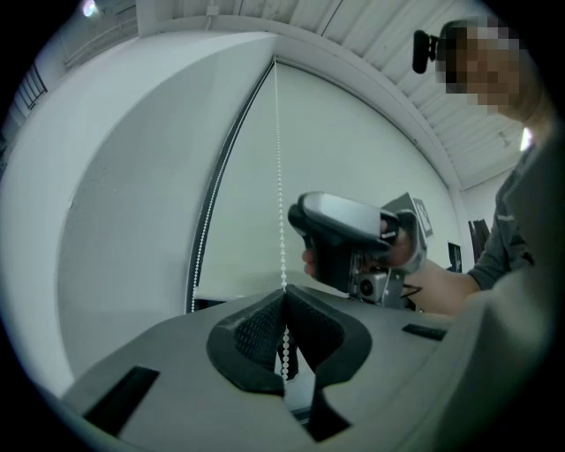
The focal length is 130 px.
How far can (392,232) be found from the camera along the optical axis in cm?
11.8

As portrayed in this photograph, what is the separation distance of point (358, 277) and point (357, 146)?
531 millimetres

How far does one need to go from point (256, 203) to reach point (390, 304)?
0.271m

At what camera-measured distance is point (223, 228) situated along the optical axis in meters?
0.240

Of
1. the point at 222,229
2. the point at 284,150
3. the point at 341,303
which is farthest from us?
the point at 284,150

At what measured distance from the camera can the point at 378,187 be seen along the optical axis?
1.358ft

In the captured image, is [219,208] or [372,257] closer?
[372,257]

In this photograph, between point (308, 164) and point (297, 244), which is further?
point (308, 164)

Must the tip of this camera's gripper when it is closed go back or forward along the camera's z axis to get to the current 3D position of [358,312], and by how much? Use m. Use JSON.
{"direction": "back", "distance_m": 0.050}

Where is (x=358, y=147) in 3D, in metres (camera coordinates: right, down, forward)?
(0.308, -0.311, 0.455)

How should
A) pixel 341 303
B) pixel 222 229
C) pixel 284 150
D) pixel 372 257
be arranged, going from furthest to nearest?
pixel 284 150, pixel 222 229, pixel 372 257, pixel 341 303

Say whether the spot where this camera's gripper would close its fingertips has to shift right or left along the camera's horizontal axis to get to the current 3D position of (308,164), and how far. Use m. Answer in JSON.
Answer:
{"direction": "right", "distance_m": 0.061}

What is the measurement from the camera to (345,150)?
16.40 inches

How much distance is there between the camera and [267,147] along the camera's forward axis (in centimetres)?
31.9

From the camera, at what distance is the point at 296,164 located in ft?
1.070

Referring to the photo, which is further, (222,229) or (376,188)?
(376,188)

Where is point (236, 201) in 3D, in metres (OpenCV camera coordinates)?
(-0.096, -0.046, 0.261)

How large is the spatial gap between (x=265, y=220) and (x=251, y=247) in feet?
0.203

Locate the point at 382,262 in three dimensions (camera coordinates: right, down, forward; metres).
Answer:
(0.115, 0.045, 0.129)

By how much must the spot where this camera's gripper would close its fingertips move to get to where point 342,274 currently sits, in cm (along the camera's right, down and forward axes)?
(6.5, 0.8, 3.9)

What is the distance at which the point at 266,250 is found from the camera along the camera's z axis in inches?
9.87

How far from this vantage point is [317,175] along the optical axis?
0.337 meters

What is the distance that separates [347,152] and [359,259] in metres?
0.426

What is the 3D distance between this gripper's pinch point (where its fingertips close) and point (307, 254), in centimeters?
6.8

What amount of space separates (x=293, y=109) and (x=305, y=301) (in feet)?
1.932

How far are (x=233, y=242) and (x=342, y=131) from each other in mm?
573

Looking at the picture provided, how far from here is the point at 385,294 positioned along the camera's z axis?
0.111m
